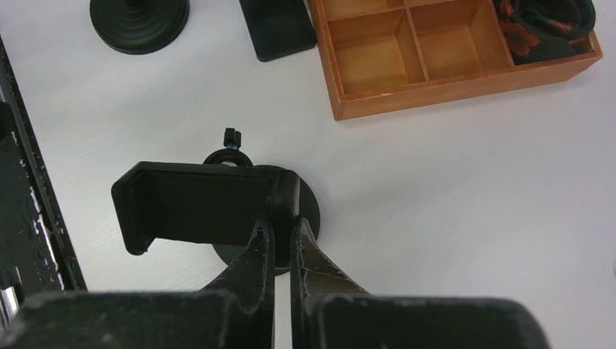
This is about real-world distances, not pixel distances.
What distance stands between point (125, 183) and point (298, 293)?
0.107m

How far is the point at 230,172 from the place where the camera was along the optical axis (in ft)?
0.484

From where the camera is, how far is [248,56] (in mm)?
410

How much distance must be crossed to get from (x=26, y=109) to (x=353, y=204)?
0.377 meters

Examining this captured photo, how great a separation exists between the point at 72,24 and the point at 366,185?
1.269 feet

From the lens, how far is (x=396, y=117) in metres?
0.398

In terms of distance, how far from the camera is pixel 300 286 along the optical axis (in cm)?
8.0

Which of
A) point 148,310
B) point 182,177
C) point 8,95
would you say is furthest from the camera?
point 8,95

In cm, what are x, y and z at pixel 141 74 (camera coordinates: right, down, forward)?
(-18.8, -11.3, 40.3)

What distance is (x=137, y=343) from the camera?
31 millimetres

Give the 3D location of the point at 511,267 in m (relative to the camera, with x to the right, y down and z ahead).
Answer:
(0.199, 0.092, 0.365)

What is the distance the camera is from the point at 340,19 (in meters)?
0.369

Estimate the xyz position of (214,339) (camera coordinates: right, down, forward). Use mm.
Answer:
(-9, 15, 32)

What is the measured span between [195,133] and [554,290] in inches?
15.49

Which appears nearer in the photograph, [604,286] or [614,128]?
[604,286]

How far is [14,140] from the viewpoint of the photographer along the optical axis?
38.1 cm

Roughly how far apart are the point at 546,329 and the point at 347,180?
235mm

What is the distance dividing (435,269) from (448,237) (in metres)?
0.035

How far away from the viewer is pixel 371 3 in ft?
1.395

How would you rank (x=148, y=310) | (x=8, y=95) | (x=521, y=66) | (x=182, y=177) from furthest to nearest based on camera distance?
(x=8, y=95), (x=521, y=66), (x=182, y=177), (x=148, y=310)

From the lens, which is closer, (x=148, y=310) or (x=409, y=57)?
(x=148, y=310)

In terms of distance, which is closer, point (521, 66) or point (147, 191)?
point (147, 191)

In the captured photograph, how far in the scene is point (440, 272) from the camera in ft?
1.187
